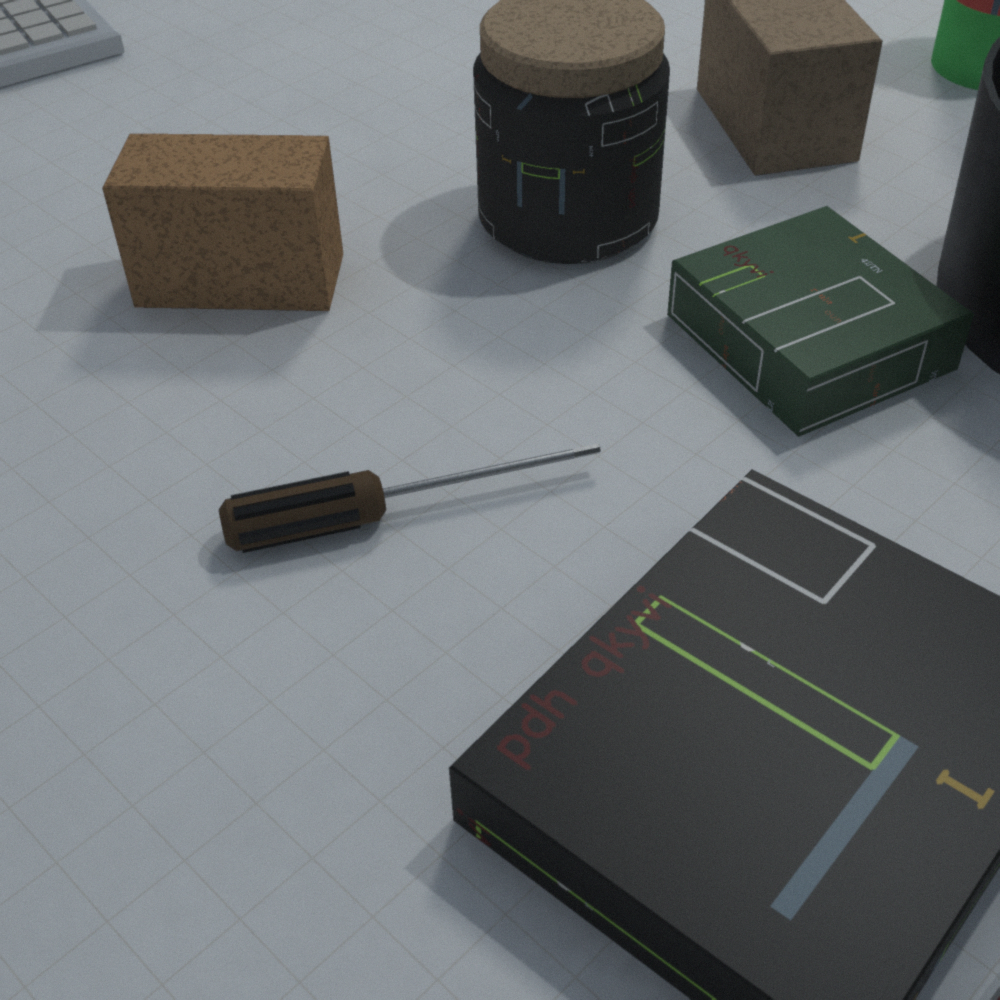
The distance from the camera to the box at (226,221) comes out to 526 millimetres.
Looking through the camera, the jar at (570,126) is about 523 millimetres away.
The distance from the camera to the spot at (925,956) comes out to 319 millimetres.
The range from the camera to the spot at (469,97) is 684 millimetres.
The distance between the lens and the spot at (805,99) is 600 millimetres.
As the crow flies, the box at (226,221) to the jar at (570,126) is 143 millimetres.
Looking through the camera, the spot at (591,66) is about 510 millimetres away.
